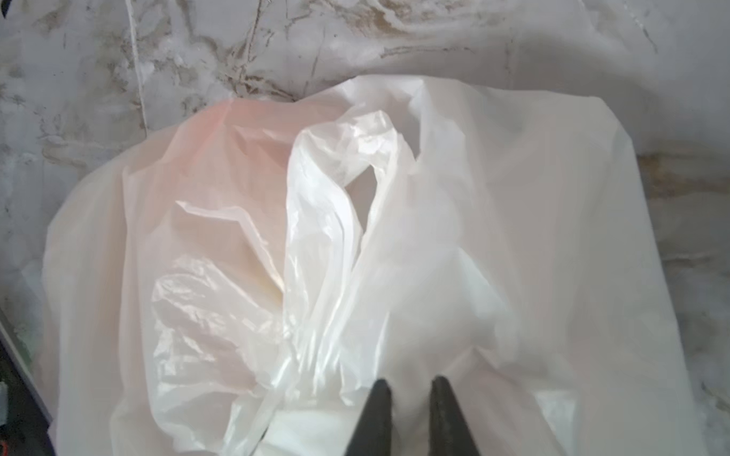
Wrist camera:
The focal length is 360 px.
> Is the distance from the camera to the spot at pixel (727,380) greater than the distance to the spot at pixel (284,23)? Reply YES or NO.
NO
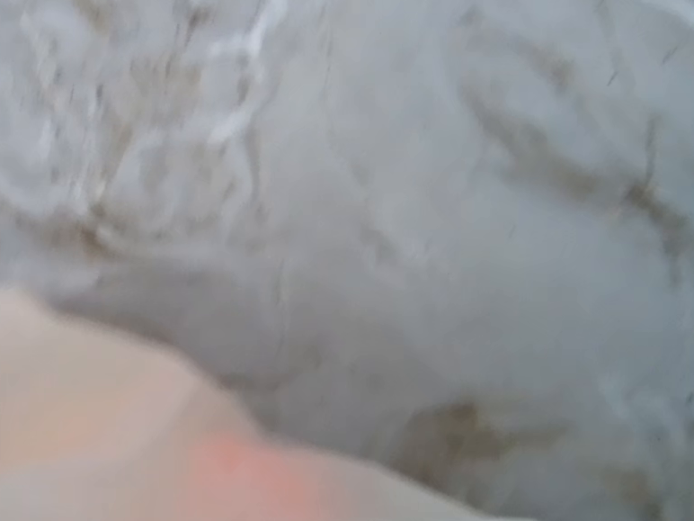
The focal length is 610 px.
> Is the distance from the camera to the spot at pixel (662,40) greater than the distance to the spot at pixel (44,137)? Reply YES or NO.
YES
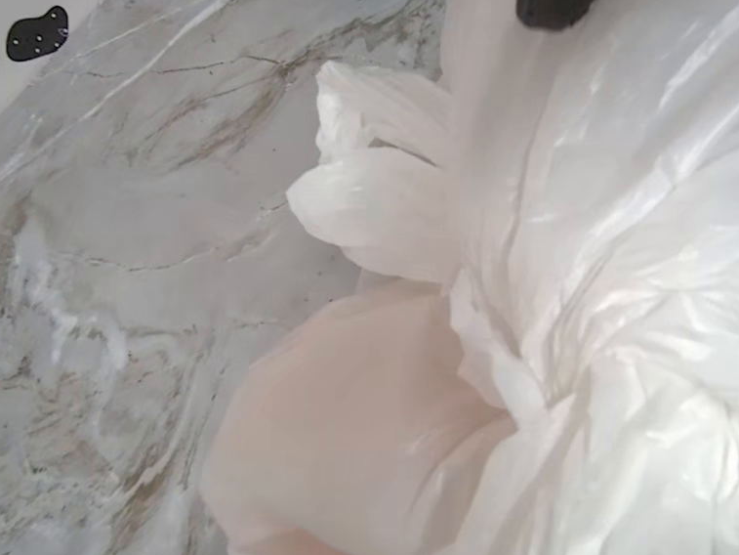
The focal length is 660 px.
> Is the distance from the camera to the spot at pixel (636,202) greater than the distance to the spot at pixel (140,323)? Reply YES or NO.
NO
